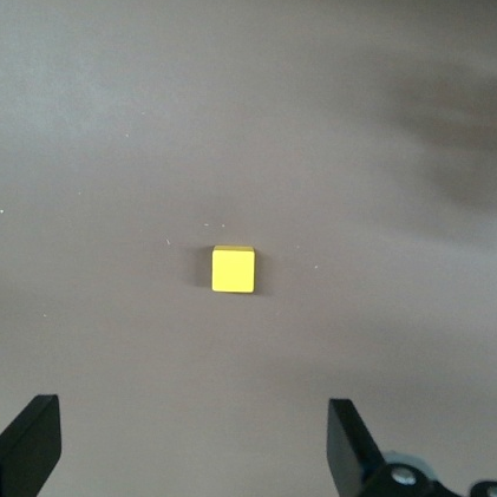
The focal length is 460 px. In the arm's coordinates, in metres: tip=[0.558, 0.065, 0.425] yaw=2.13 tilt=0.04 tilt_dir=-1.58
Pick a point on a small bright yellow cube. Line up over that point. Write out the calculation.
Small bright yellow cube: at (231, 260)
Spot straight below the gripper: (226, 263)
Gap right in the picture ~ 0.007 m
Gap up in the picture ~ 0.004 m
Picture right, in the arm's axes = (cos(yaw), sin(yaw)) = (cos(2.13), sin(2.13)) = (-0.531, 0.848)
Picture up, in the arm's axes = (-sin(yaw), cos(yaw)) = (-0.848, -0.531)
Move = gap right * picture right + gap up * picture up = 0.007 * (-0.531, 0.848) + 0.004 * (-0.848, -0.531) = (-0.007, 0.004) m
New position = tip + move = (0.558, 0.065) + (-0.007, 0.004) = (0.551, 0.069) m
Distance to move = sqrt((-0.007)**2 + 0.004**2) = 0.008 m
Lined up to begin with (within 0.02 m)? 0.008 < 0.02, so yes
